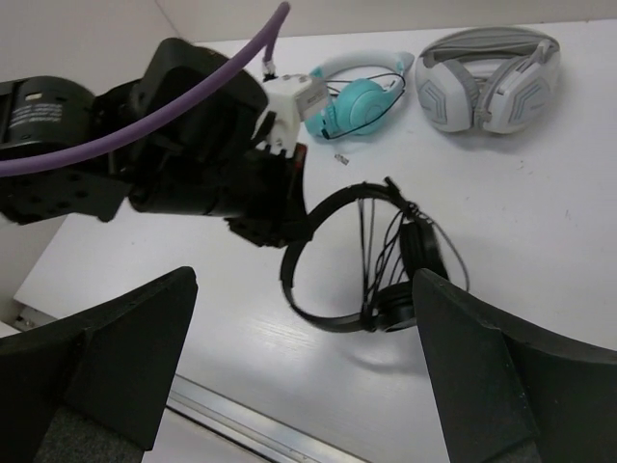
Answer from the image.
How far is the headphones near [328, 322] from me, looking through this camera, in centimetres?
Approx. 35.8 centimetres.
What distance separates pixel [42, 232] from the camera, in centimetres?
Approx. 72.4 centimetres.
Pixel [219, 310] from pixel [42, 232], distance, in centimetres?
Approx. 44.2 centimetres.
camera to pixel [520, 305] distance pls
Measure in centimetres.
Approx. 42.6 centimetres.
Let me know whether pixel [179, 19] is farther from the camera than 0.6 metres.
Yes.
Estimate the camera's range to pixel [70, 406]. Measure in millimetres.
Approx. 76 millimetres.
